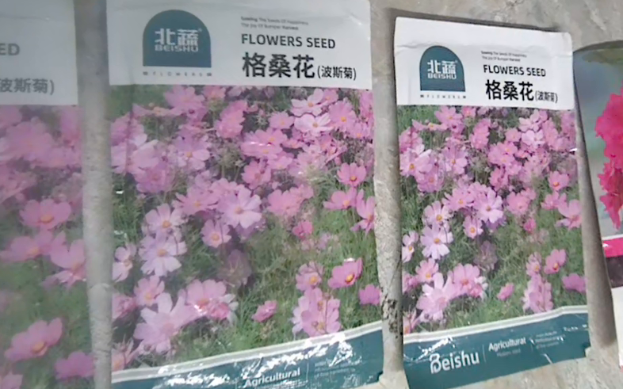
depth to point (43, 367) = 227 millimetres
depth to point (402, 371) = 267 millimetres
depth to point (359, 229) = 256 millimetres
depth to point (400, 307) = 268 millimetres
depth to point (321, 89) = 248 millimetres
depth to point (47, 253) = 227 millimetres
